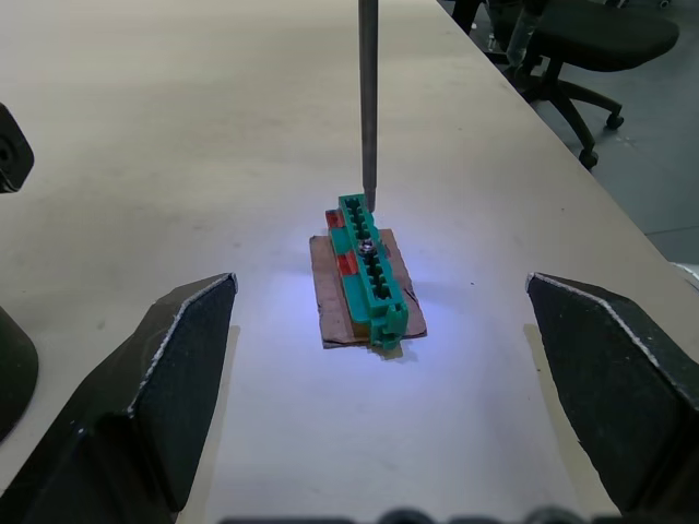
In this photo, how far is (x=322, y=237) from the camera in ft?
0.468

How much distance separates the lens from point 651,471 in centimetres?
6.2

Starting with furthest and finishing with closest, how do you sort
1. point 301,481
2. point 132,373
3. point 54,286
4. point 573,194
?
point 573,194 → point 54,286 → point 301,481 → point 132,373

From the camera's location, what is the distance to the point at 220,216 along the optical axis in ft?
0.495

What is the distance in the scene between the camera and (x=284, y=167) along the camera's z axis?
172mm

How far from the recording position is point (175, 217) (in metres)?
0.150

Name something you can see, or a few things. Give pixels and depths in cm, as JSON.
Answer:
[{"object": "small green block", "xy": [369, 273], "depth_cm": 11.6}]

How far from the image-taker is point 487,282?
130mm

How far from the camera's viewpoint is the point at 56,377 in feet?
0.358

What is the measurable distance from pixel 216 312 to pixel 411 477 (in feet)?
0.182

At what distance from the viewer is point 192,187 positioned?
0.162 meters

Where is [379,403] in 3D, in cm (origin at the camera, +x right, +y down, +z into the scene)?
(0.7, 3.5, 10.4)

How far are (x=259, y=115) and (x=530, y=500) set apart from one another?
18.1cm

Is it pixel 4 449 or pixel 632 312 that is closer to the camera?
pixel 632 312

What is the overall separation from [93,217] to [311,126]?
0.320ft

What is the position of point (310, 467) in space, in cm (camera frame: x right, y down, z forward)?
(-0.8, 4.6, 9.4)

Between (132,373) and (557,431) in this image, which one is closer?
(132,373)

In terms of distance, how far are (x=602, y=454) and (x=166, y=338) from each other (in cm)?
7.6
